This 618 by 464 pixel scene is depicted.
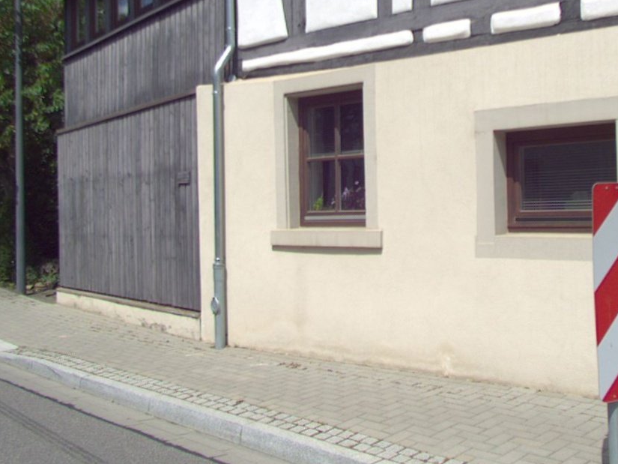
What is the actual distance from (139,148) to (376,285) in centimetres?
384

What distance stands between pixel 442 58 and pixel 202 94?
2.87m

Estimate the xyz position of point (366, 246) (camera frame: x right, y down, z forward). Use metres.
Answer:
(0.48, 0.11, 6.12)

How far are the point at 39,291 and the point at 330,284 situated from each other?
888cm

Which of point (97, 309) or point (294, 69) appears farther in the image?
point (97, 309)

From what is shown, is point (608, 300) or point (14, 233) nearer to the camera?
point (608, 300)

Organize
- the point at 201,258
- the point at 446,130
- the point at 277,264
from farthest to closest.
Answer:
1. the point at 201,258
2. the point at 277,264
3. the point at 446,130

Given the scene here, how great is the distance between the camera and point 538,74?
5.07 metres

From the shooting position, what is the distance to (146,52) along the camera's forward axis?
8.91 m

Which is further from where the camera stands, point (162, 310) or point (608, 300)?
point (162, 310)

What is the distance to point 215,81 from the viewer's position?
286 inches

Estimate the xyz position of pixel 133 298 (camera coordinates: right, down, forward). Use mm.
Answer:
(-2089, 769, 9133)

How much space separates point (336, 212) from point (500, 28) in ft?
7.17

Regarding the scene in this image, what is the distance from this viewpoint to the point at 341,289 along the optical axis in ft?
20.9

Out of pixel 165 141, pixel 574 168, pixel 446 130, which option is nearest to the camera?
pixel 574 168

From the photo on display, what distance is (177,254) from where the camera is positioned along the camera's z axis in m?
8.12

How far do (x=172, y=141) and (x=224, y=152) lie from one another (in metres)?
1.02

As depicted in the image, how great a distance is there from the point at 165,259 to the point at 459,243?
12.6 ft

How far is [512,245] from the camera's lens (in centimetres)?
524

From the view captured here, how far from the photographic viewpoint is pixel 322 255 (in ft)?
21.5

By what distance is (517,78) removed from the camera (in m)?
5.17

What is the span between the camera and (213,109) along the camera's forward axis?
745 cm

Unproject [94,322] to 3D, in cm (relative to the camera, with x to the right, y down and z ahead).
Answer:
(-276, 113, 988)
